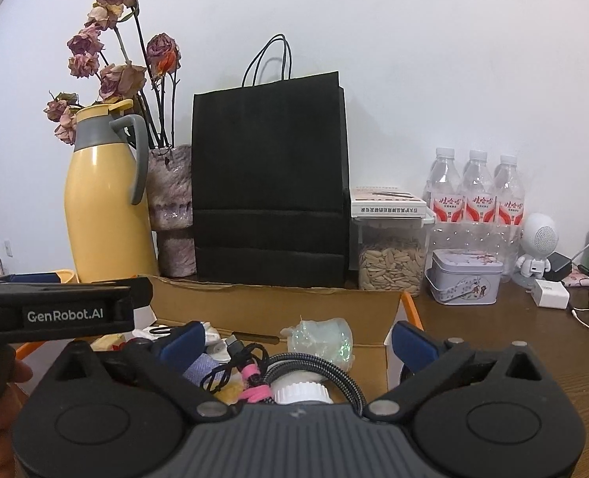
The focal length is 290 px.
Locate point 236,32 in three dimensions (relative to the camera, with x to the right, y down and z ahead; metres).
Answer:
(-0.118, -0.421, 0.483)

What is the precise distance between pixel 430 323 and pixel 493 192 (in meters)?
0.264

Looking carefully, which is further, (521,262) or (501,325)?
(521,262)

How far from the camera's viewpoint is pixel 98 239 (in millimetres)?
347

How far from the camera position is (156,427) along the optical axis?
1.73 inches

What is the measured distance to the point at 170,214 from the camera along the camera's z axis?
48.3cm

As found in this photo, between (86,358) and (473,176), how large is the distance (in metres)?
0.533

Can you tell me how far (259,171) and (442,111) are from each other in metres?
0.337

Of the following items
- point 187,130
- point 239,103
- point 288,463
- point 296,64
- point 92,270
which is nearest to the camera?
point 288,463

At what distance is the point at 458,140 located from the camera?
1.453 feet

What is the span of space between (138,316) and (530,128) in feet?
2.355

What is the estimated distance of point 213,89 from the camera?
0.526 meters

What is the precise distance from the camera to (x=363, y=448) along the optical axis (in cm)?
4.2

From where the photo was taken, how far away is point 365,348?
0.982 feet

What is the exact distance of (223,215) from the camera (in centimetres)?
47.0

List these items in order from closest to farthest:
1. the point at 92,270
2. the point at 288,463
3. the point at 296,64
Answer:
the point at 288,463
the point at 92,270
the point at 296,64

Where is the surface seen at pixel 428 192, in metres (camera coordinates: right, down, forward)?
(0.224, -0.080, 0.452)

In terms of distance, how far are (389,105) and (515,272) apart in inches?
15.24

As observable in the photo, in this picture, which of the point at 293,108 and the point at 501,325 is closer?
the point at 501,325

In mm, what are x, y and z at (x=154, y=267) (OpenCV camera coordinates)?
(-224, 43, 430)

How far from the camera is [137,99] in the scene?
40.8 centimetres

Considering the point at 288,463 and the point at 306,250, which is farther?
the point at 306,250

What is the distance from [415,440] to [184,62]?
692 millimetres
